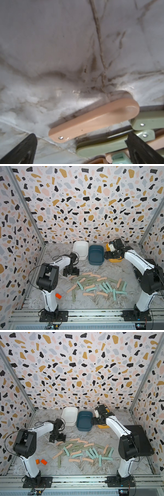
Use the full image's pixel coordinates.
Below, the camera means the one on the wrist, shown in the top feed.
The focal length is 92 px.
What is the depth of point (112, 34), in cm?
6.5
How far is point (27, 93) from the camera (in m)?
0.086
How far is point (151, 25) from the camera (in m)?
0.063
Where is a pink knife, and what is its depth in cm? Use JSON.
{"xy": [94, 120], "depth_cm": 9.1}
